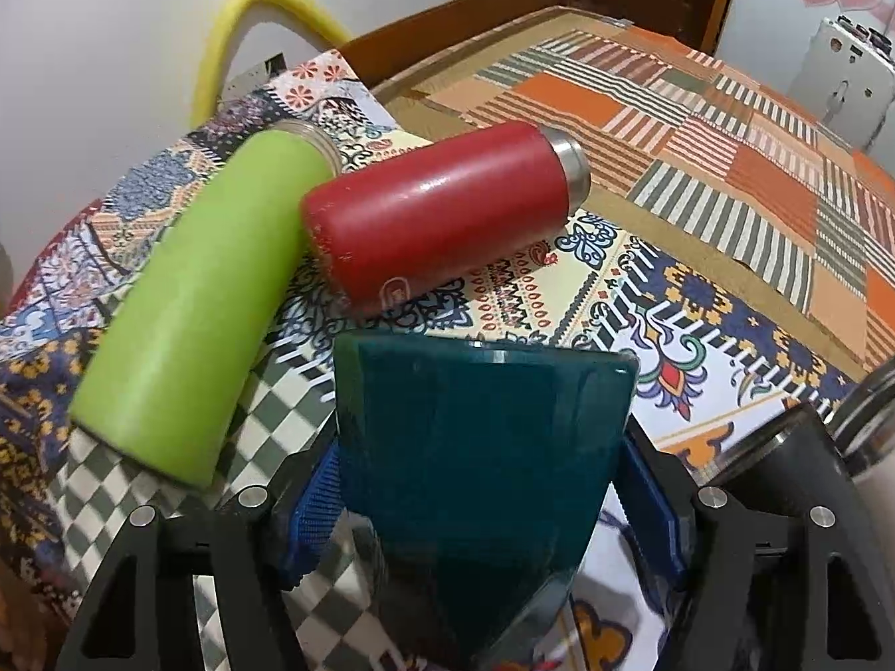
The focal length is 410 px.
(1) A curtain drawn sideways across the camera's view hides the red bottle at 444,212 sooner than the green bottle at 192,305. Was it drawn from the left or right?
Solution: right
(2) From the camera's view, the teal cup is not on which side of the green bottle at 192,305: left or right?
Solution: left
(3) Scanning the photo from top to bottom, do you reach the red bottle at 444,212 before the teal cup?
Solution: yes
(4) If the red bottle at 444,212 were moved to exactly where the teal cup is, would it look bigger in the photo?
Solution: yes
